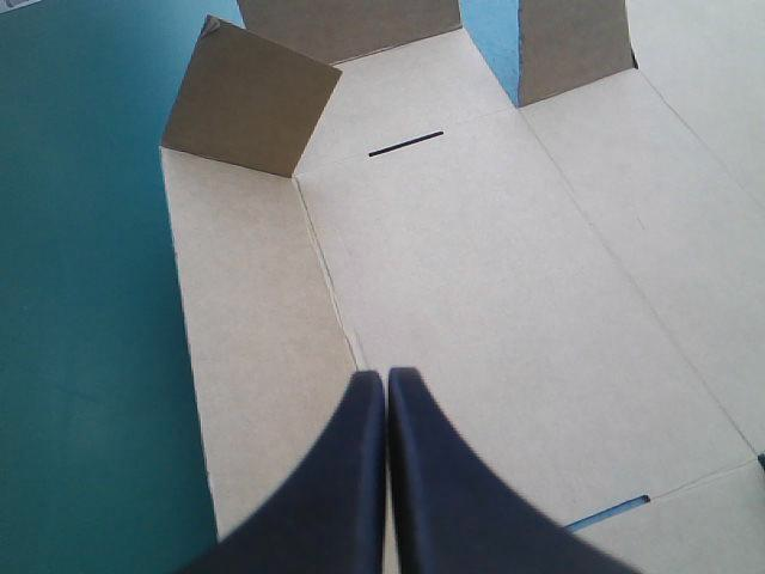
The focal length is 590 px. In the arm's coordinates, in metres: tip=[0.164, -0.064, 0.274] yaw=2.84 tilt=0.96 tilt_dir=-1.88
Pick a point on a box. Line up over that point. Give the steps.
Box: at (478, 275)
Going straight down, the gripper lands at: (387, 560)
Offset right in the image ≈ 0.064 m
Offset up in the image ≈ 0.161 m
Image right, in the arm's axes = (cos(yaw), sin(yaw)) = (cos(2.84), sin(2.84)) = (-0.955, 0.297)
Image up, in the arm's axes = (-sin(yaw), cos(yaw)) = (-0.297, -0.955)
Move = offset right × image right + offset up × image up = 0.064 × (-0.955, 0.297) + 0.161 × (-0.297, -0.955) = (-0.109, -0.135) m
New position = tip + move = (0.164, -0.064) + (-0.109, -0.135) = (0.055, -0.199) m
Distance to move = √((-0.109)² + (-0.135)²) = 0.174 m
Lined up before moving (within 0.02 m)? 0.174 ≥ 0.02, so no
